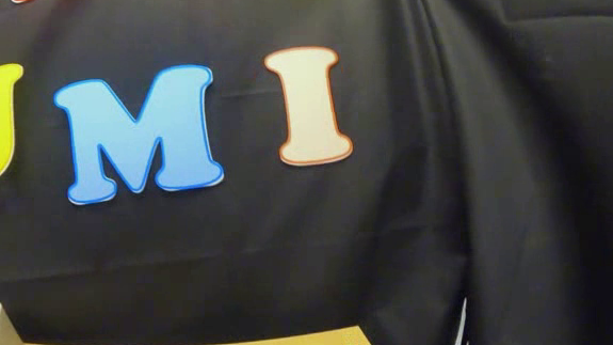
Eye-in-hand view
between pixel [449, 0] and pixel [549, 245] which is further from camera Looks like pixel [449, 0].
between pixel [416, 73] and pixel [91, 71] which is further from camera Looks like pixel [416, 73].
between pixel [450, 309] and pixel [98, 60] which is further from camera Looks like pixel [450, 309].
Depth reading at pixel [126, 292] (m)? That's 0.659 m.
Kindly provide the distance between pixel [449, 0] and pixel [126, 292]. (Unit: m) 1.147 m
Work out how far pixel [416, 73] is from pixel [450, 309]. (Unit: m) ~0.679 m
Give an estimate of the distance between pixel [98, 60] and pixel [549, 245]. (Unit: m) Roughly 1.054 m in a straight line.
